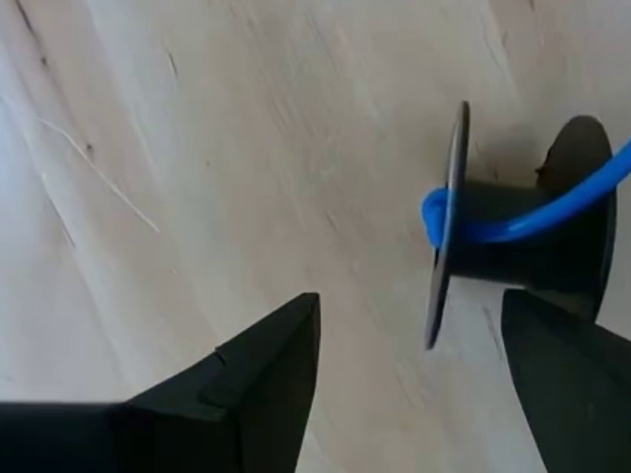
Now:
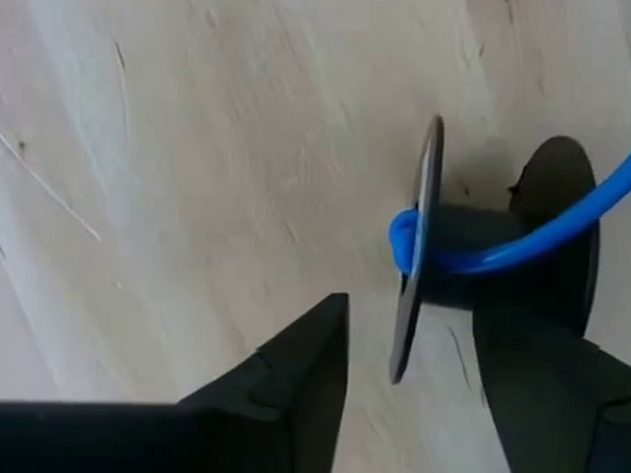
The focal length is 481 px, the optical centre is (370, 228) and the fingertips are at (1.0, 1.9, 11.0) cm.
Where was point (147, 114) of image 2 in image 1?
[197, 116]
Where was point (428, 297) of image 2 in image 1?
[457, 268]
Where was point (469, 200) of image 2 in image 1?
[497, 181]
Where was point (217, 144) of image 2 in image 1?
[261, 140]
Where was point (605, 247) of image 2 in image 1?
[623, 217]
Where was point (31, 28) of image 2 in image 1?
[96, 43]
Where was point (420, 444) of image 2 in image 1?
[454, 415]
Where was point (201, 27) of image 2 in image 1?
[244, 34]
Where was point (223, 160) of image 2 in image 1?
[266, 155]
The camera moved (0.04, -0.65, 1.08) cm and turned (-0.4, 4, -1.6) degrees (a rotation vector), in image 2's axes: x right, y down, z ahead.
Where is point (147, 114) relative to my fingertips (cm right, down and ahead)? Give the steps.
Match in image 1: (197, 116)
Lens distortion: small, but the parallax is too slight for a reliable depth
Depth by eye ~ 15.6 cm
Right of the camera = (x - centre x) * depth / focal length = (147 - 370) * 15.6 / 481 = -7.2 cm
Down from the camera = (y - centre y) * depth / focal length = (114 - 228) * 15.6 / 481 = -3.7 cm
From the fingertips = (right, down, depth) - fingertips = (-7.2, -3.7, 15.6) - (1.0, 1.9, 11.0) = (-8.2, -5.6, 4.6) cm
Between the fingers? no
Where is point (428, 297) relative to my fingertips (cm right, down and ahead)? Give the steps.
Match in image 1: (457, 268)
Lens distortion: small
With the camera's turn undone = (457, 268) rotated by (0.4, -4, 1.6) degrees = (422, 266)
Disparity in y = 266 - 297 = -31 px
Pixels from centre = 266 - 228 = 38 px
Depth = (focal length * move down - pixels from centre * move ahead) / disparity = (481 * (-0.65) - 38 * 1.08) / (-31) = (-312.65 - 41.04) / (-31) = -353.69 / (-31) = 11.4 cm
Right of the camera = (x - centre x) * depth / focal length = (428 - 370) * 11.4 / 481 = 1.4 cm
Down from the camera = (y - centre y) * depth / focal length = (297 - 228) * 11.4 / 481 = 1.6 cm
From the fingertips = (right, down, depth) - fingertips = (1.4, 1.6, 11.4) - (1.0, 1.9, 11.0) = (0.4, -0.3, 0.4) cm
Between the fingers? maybe
